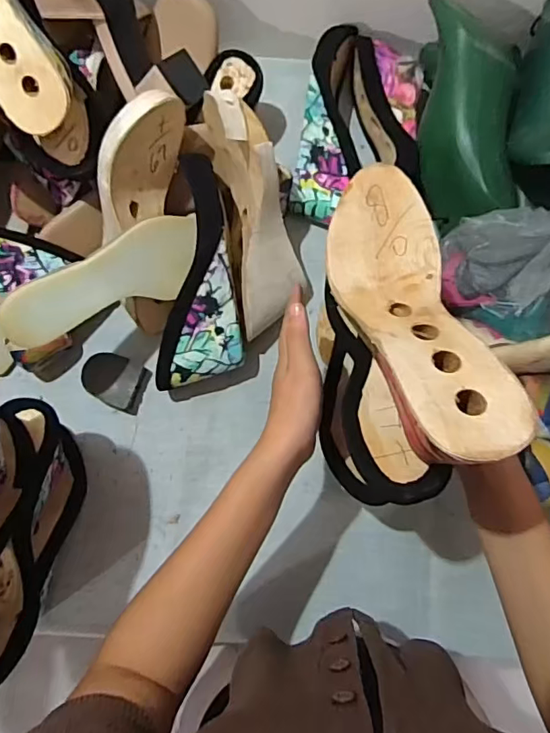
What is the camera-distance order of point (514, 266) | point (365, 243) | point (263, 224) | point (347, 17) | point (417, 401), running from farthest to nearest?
point (347, 17) > point (263, 224) > point (514, 266) > point (365, 243) > point (417, 401)

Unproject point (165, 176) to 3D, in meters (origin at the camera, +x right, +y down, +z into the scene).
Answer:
(-0.113, -0.197, 0.537)

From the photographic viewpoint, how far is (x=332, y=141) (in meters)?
0.56

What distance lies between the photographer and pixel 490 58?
492mm

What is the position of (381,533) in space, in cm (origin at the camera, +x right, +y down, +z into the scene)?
(11.2, 17.6, 54.6)

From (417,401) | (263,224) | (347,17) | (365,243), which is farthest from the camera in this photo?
(347,17)

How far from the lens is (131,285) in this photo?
1.644 ft

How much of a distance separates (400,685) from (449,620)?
26.0 centimetres

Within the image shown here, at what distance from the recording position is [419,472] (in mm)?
327

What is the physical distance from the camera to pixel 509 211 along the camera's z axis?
0.50m

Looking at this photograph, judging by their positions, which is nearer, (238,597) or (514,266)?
(514,266)

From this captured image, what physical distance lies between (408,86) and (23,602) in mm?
650

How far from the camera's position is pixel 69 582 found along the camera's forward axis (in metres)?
0.54

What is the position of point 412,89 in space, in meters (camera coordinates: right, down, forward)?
(0.154, -0.311, 0.582)

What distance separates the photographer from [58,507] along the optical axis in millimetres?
529

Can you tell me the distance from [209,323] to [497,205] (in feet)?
0.98

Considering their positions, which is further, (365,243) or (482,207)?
(482,207)

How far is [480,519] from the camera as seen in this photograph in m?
0.41

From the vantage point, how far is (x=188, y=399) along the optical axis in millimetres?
571

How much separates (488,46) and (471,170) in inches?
4.57

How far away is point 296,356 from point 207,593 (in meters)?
0.18

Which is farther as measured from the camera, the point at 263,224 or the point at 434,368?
the point at 263,224

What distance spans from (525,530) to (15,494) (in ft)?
1.32
